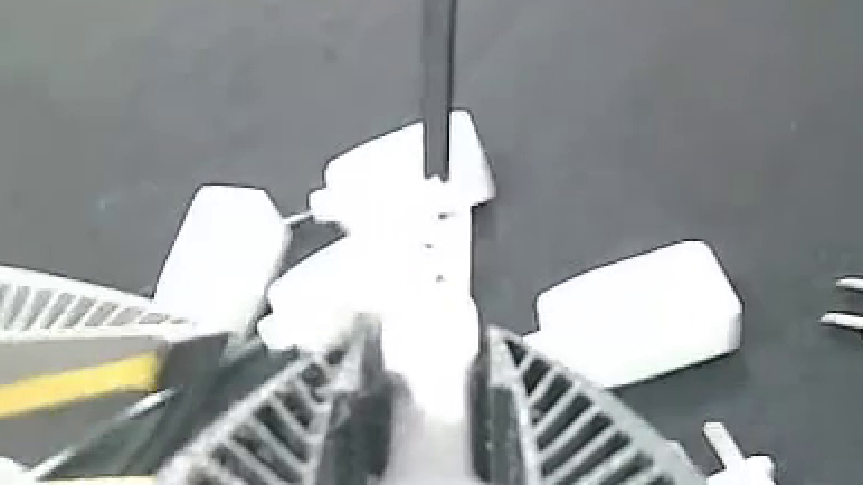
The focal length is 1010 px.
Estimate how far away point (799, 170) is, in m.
0.331
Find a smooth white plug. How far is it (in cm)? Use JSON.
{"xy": [656, 314], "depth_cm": 28.1}
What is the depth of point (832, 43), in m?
0.368
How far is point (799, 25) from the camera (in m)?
0.378
